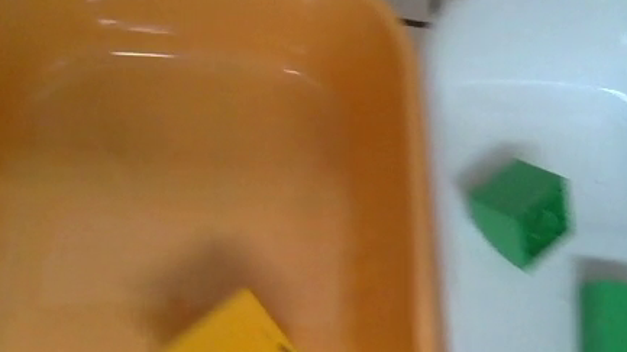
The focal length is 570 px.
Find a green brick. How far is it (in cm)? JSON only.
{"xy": [519, 210], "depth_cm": 23.3}
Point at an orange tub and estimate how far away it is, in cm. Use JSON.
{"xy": [152, 123], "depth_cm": 24.1}
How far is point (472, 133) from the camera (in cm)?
27.1
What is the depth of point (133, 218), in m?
0.229
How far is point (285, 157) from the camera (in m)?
0.248
